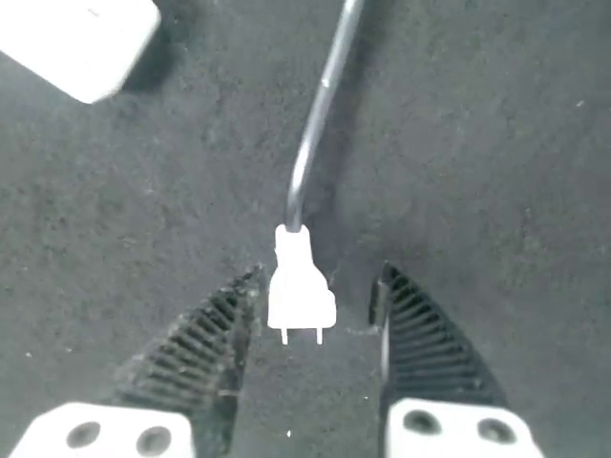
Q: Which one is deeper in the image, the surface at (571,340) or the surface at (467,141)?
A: the surface at (571,340)
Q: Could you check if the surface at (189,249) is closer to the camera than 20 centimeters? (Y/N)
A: Y
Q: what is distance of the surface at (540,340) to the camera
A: ~17 centimeters
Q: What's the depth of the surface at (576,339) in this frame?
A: ~17 centimeters
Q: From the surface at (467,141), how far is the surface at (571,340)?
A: ~9 centimeters
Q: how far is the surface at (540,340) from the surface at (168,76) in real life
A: ~16 centimeters
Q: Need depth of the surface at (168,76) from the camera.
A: ~13 centimeters
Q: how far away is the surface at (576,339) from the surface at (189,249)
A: ~15 centimeters
